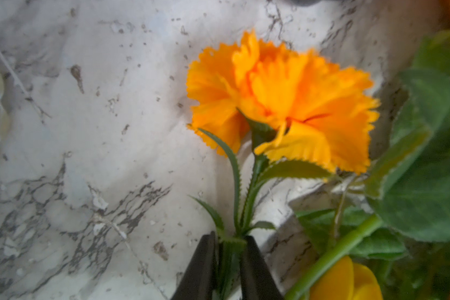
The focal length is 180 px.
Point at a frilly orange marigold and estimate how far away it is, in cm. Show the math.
Location: (289, 90)
Edge pixels: (187, 78), (372, 122)
Size in pixels = √((372 - 187)² + (122 - 78)²) = 190 px
Actual size ≈ 7.0 cm
Depth = focal length · actual size / size in pixels = 180 · 7.0 / 190 = 6.6 cm
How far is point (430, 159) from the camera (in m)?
0.067
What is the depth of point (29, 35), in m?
0.095
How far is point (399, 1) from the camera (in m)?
0.093
